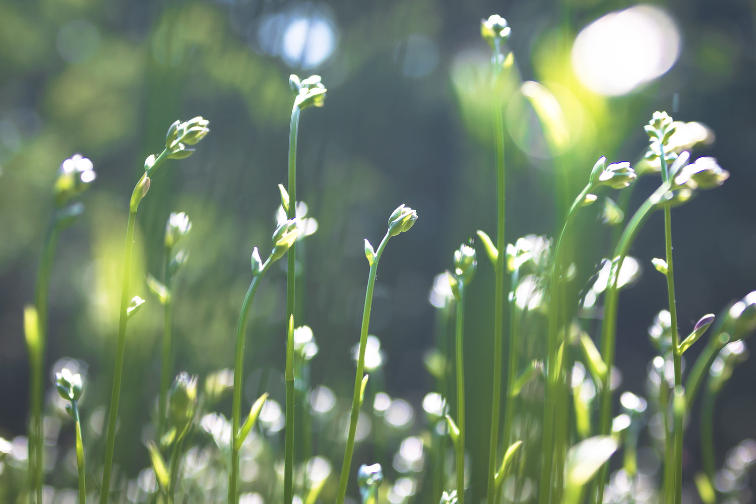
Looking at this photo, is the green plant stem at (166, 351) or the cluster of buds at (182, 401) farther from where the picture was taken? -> green plant stem
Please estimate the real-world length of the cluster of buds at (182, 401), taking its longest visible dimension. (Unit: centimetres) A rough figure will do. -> 2
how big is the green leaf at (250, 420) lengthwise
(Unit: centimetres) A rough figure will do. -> 2
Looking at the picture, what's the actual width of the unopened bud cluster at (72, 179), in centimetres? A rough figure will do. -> 1
